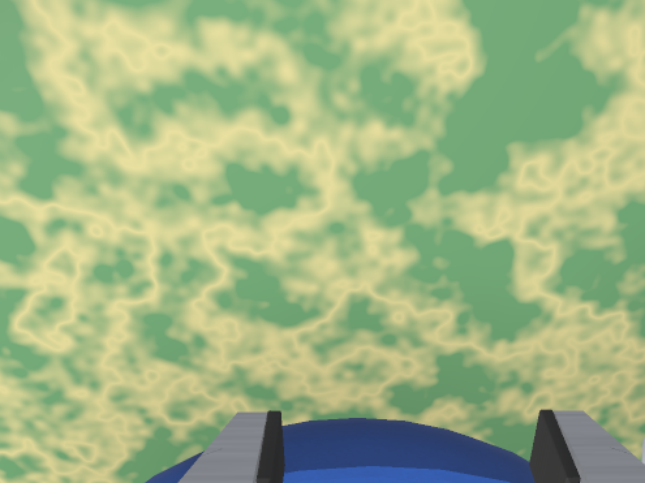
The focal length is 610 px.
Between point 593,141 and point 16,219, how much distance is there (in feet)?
0.406

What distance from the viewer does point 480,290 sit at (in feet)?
0.474

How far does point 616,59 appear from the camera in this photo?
117 mm

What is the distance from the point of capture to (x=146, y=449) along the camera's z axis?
16.9 centimetres

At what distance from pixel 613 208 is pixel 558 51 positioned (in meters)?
0.040

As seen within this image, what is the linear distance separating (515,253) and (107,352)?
3.99 inches

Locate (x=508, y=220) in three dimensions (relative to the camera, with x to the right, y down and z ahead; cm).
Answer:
(4.2, -0.5, 13.5)

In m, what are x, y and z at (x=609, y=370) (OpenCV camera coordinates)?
(0.077, 0.035, 0.158)

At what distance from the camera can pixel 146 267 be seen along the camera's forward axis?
0.457 ft

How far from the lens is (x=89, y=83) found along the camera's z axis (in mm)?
119

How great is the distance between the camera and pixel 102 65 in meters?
0.117

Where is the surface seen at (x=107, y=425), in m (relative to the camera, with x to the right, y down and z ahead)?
(-0.057, 0.049, 0.164)

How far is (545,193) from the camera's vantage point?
13.2 centimetres

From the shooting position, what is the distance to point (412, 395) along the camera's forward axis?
0.529 ft

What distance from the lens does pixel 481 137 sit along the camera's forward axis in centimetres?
12.5

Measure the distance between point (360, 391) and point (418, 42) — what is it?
0.295ft
